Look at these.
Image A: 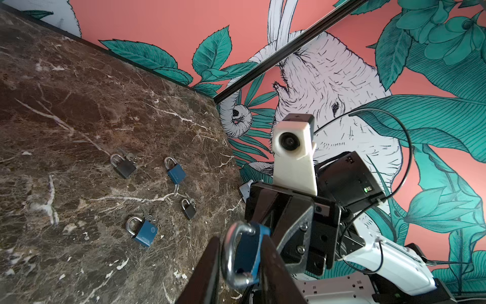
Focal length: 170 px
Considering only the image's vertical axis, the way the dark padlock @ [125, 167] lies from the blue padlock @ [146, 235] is up.
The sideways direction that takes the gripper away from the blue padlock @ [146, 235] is right.
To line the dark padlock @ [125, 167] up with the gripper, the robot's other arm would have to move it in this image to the right.
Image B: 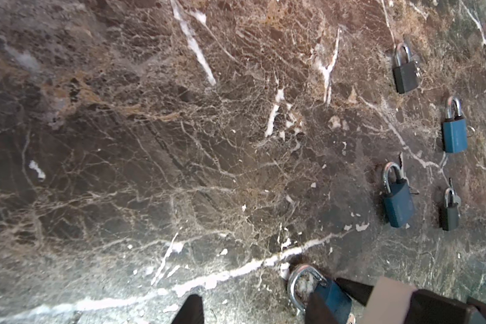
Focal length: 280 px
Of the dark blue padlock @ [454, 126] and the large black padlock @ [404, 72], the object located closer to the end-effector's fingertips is the large black padlock.
